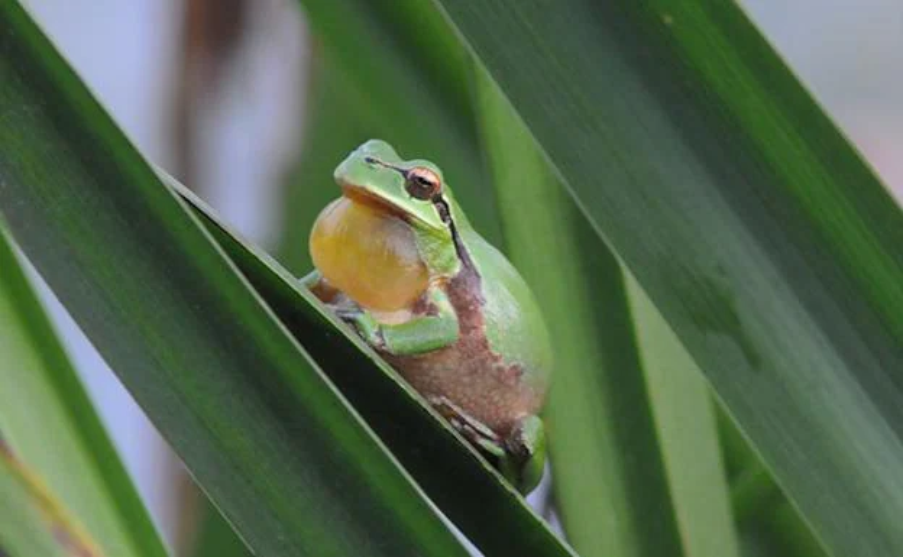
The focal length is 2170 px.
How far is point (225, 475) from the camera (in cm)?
17.0
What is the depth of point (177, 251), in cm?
16.9
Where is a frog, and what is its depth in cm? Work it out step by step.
Location: (437, 304)
Opposite edges: (342, 162), (541, 475)
Apparent size = √((541 - 342)² + (475 - 162)²) = 371 px
Real size ≈ 4.2 cm
Depth = focal length · real size / apparent size = 2170 · 4.2 / 371 = 24.6 cm
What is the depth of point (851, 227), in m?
0.176
